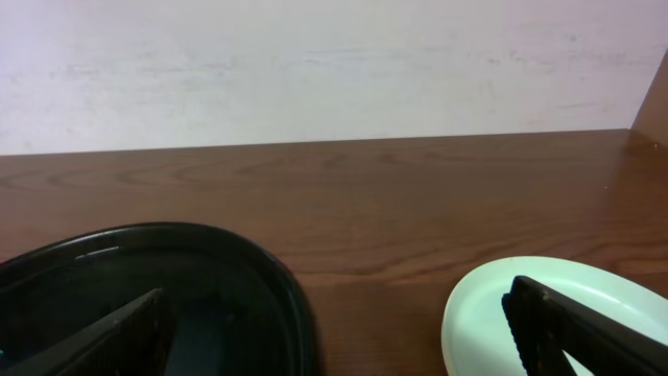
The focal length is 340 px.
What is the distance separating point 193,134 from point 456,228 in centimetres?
46.7

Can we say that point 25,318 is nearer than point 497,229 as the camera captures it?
Yes

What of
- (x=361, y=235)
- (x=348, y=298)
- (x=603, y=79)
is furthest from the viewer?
(x=603, y=79)

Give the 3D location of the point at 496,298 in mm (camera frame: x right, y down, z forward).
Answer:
(140, 94, 284)

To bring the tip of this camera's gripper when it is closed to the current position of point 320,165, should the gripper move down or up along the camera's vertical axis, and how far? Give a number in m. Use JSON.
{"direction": "up", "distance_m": 0.068}

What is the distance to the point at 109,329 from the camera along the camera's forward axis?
0.071 m

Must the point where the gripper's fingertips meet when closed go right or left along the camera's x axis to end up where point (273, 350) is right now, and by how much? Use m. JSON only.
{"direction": "left", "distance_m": 0.044}

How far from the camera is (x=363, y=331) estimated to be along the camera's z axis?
0.918ft

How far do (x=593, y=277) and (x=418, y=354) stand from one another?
0.162 m

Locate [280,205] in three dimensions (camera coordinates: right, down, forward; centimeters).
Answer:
(-6.6, 2.4, 44.5)

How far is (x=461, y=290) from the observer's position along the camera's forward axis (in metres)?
0.275

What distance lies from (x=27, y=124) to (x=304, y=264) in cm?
59.2

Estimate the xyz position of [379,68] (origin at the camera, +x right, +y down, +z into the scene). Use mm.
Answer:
(80, -196, 561)

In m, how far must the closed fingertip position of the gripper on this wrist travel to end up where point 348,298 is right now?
0.225

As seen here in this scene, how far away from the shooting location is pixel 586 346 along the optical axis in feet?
0.220

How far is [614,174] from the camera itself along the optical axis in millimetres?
485

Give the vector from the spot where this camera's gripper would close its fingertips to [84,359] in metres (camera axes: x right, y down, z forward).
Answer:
(-0.047, -0.002, -0.031)

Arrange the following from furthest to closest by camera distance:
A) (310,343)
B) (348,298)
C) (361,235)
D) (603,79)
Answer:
(603,79)
(361,235)
(348,298)
(310,343)

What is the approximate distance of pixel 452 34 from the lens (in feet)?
1.768

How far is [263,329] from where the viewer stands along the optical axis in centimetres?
27.9

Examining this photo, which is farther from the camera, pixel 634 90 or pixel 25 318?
pixel 634 90

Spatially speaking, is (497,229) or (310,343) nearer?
(310,343)

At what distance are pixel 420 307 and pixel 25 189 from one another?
58.4 cm

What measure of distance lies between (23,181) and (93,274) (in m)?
0.322

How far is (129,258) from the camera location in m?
0.356

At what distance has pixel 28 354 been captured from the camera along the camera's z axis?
0.874 ft

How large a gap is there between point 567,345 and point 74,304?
376 millimetres
